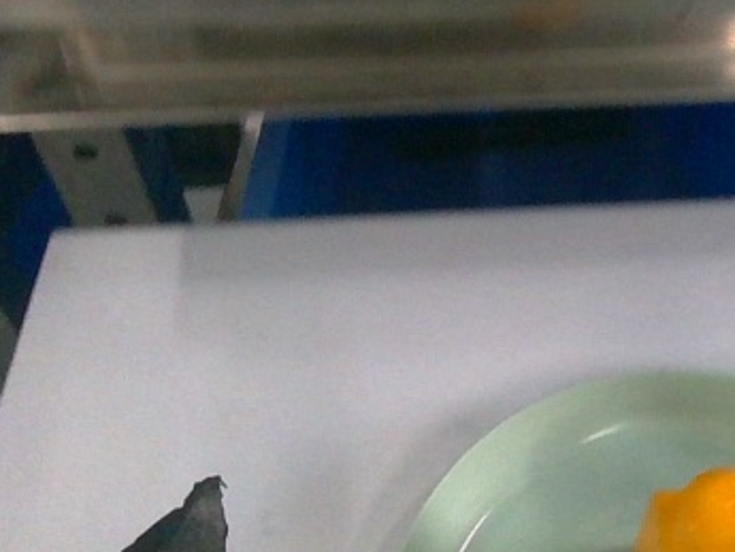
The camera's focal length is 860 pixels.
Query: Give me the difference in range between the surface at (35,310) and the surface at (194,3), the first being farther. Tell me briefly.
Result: About 3.3 inches further away.
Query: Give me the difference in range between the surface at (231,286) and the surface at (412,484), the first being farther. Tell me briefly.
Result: About 3.1 inches further away.
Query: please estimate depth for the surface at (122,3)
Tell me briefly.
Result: About 10.9 inches from the camera.
